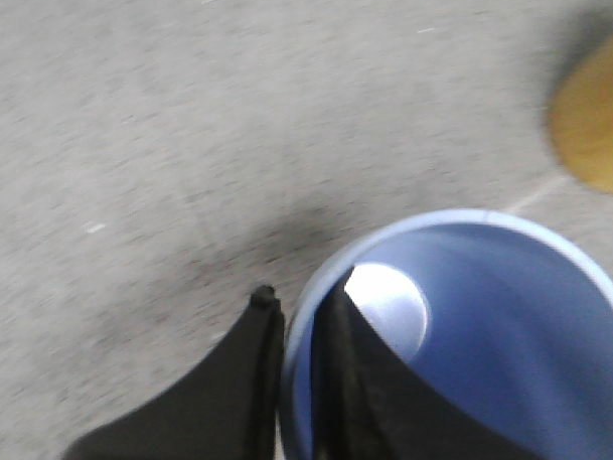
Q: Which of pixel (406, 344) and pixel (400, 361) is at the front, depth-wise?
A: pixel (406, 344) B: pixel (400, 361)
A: B: pixel (400, 361)
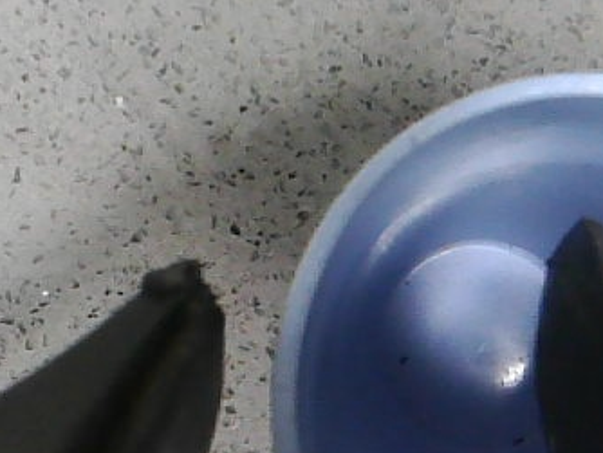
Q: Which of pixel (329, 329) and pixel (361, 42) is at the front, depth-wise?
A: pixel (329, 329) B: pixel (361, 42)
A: A: pixel (329, 329)
